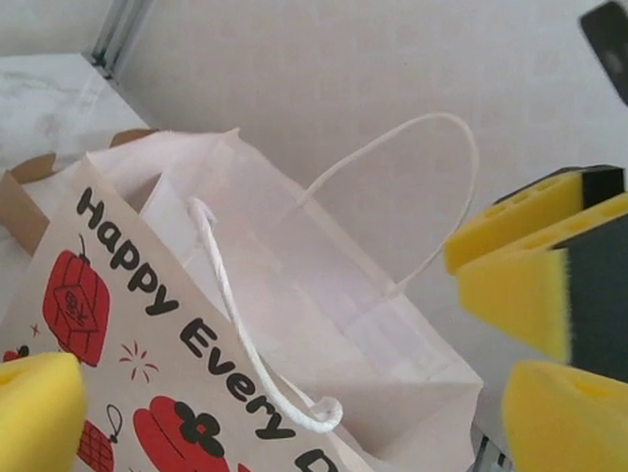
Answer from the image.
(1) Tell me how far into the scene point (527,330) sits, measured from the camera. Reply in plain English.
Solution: It's 16.4 cm away.
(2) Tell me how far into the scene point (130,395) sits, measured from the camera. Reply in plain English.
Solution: It's 25.5 cm away.
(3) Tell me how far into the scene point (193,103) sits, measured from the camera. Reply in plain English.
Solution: It's 76.3 cm away.
